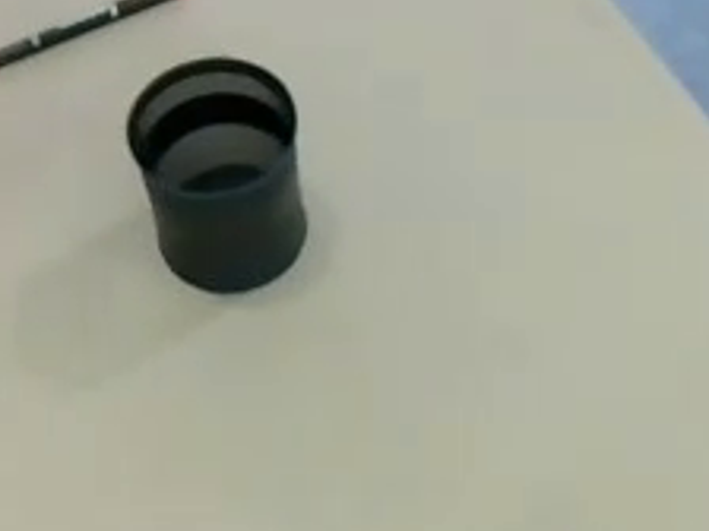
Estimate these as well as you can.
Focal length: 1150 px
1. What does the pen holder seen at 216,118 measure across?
72 millimetres.
